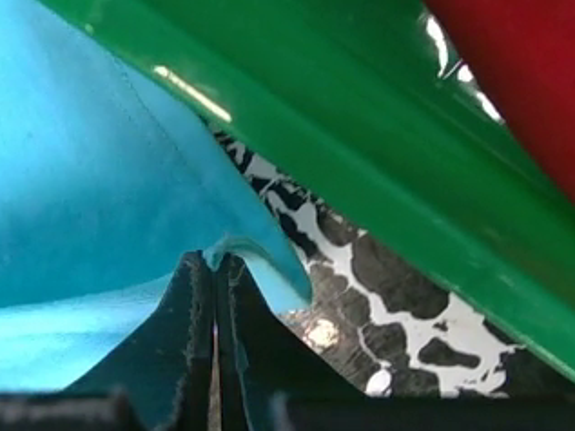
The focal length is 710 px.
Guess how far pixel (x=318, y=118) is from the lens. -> 0.13 m
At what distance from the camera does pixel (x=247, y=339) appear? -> 0.10 m
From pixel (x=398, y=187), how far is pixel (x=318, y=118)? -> 0.02 m
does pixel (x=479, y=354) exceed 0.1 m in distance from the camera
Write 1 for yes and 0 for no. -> 1
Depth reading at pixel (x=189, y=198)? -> 0.20 m
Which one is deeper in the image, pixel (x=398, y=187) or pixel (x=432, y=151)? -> pixel (x=432, y=151)
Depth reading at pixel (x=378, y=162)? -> 0.13 m
